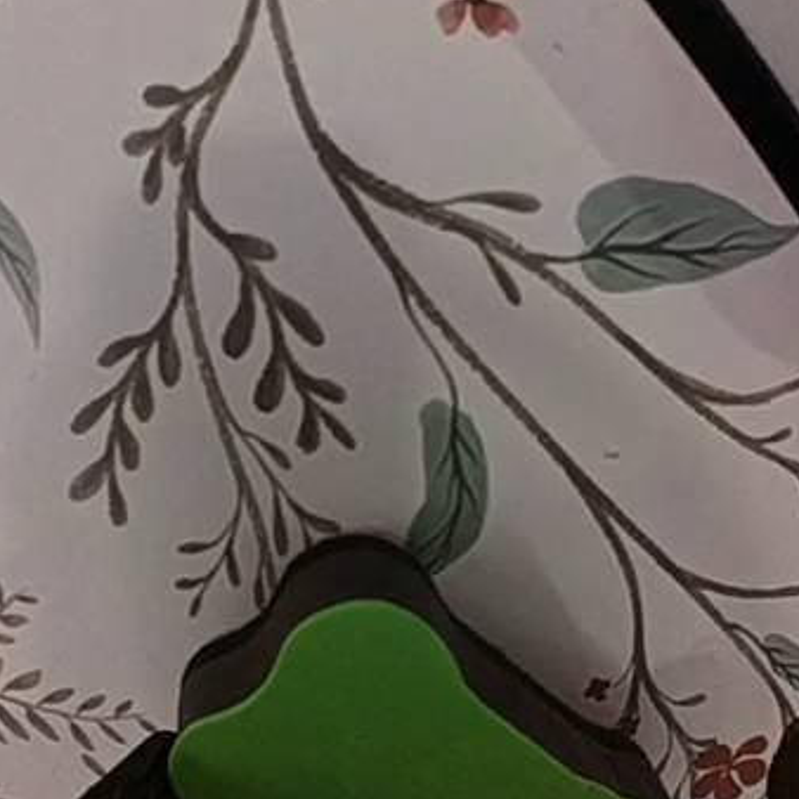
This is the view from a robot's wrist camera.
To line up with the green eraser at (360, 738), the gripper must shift left.
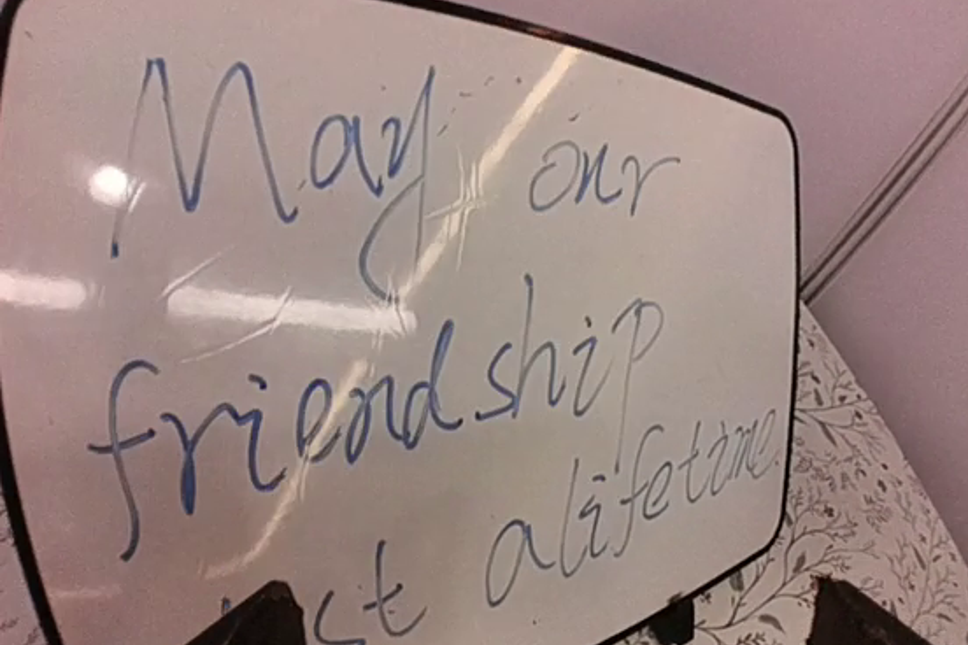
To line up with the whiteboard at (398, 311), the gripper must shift left.
